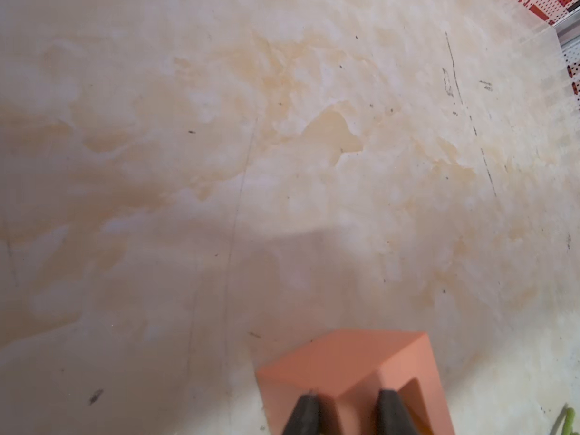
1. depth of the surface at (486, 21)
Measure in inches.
I'd estimate 12.7 inches.
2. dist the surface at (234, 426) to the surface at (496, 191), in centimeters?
Close to 26.3 centimeters.
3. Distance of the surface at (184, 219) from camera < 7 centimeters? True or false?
False.
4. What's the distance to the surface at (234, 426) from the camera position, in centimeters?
Approximately 12.5 centimeters.
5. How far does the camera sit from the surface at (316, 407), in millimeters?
Maybe 86 millimeters.
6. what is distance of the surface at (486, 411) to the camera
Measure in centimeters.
About 19.1 centimeters from the camera.
